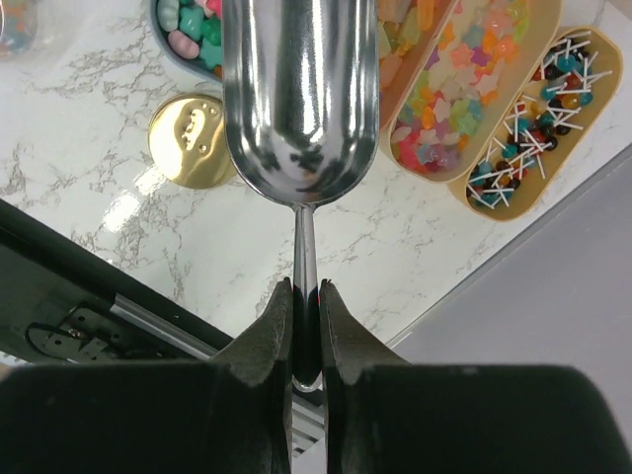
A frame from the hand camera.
Point <462, 219> — depth in centimeters? Reply in plain English.
Answer:
The picture puts point <462, 219> at a depth of 46.1 centimeters.
Point <393, 154> — depth in centimeters? Reply in plain English.
Answer:
The picture puts point <393, 154> at a depth of 36.6 centimeters.
Point <100, 214> — depth in centimeters? Reply in plain English.
Answer:
The picture puts point <100, 214> at a depth of 35.9 centimeters.
Point <240, 403> — depth in centimeters? Reply in plain English.
Answer:
The picture puts point <240, 403> at a depth of 4.2 centimeters.
Point <482, 282> — depth in centimeters? Reply in plain English.
Answer:
The picture puts point <482, 282> at a depth of 54.3 centimeters.
Point <340, 262> — depth in centimeters? Reply in plain English.
Answer:
The picture puts point <340, 262> at a depth of 45.0 centimeters.
